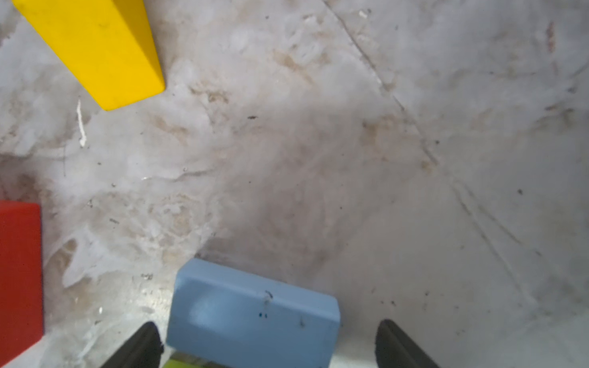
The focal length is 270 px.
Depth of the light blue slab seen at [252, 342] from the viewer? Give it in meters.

Roughly 0.098 meters from the viewpoint.

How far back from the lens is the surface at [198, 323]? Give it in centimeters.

The camera is 9.8 centimeters from the surface at [198, 323].

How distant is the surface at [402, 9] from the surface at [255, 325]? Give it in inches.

4.7 inches

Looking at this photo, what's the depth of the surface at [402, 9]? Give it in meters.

Its depth is about 0.099 meters.

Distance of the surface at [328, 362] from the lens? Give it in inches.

About 3.8 inches.

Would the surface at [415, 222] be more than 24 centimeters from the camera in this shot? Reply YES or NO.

NO

